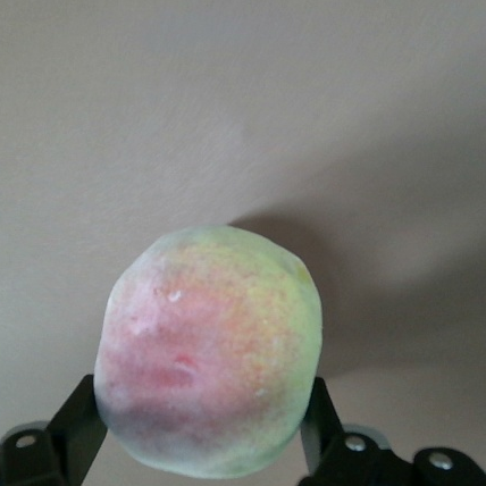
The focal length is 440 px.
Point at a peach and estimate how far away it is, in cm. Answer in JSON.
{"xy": [211, 342], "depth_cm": 12.0}
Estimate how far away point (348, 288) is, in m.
0.19
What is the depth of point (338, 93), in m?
0.18
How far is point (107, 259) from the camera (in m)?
0.22
